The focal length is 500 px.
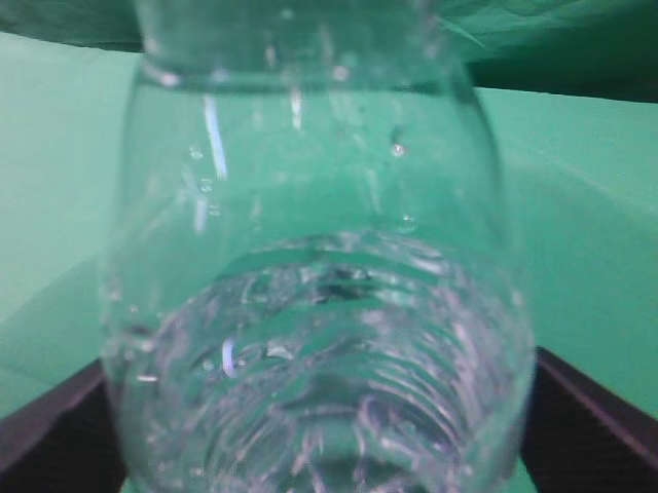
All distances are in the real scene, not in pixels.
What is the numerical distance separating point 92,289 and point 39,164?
0.505 ft

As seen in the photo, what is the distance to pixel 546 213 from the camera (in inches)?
10.91

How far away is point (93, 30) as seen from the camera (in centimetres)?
58.6

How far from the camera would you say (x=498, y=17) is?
41.6cm

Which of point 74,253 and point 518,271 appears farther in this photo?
point 74,253

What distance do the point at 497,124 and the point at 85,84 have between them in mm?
368

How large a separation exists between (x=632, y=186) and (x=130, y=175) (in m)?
0.309

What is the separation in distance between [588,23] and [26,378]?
16.97 inches

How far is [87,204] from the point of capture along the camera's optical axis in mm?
314

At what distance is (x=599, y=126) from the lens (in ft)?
1.147

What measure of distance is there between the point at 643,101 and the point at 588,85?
0.147 ft

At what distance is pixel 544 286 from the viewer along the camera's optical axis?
234mm

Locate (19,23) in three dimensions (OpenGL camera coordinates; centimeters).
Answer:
(-38.3, 25.3, -62.3)

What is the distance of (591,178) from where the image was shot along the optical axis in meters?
0.300

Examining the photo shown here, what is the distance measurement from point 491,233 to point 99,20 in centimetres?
52.1

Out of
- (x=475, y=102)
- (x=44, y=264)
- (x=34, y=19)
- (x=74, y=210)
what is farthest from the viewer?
(x=34, y=19)

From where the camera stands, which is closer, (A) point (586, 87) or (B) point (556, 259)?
(B) point (556, 259)

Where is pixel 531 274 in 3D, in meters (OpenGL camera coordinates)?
(0.095, -0.022, -0.240)

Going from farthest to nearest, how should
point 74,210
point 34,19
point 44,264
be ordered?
point 34,19 > point 74,210 > point 44,264

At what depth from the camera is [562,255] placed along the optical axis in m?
0.249

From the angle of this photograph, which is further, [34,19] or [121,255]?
[34,19]

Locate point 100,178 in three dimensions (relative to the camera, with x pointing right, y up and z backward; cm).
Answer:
(-15.3, 3.3, -33.8)

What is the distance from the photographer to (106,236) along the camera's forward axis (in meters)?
0.286
